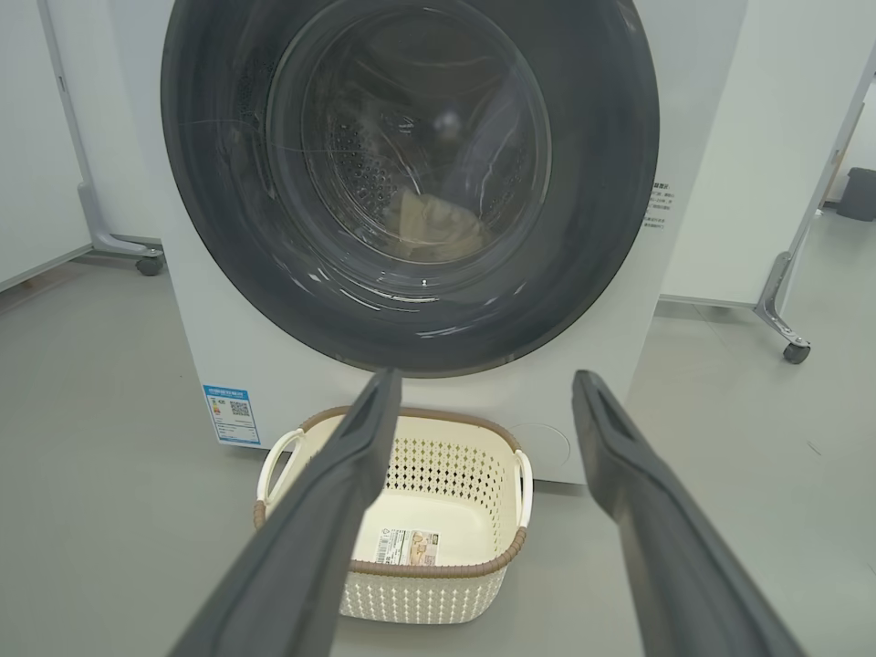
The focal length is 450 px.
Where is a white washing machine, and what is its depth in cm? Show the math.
Position in the image: (422, 156)
Endpoints: (163, 241), (673, 241)
Size in the image = 673 - 163 = 510 px
Actual size ≈ 56.2 cm
Distance from the camera = focal length * actual size / size in the image = 450 * 56.2 / 510 = 49.6 cm
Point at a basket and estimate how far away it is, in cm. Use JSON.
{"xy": [459, 484], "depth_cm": 62.7}
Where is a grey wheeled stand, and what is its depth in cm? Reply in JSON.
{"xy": [796, 354], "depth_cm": 109.8}
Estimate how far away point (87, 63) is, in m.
1.026
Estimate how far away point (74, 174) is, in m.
1.131
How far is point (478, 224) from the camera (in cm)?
50.6
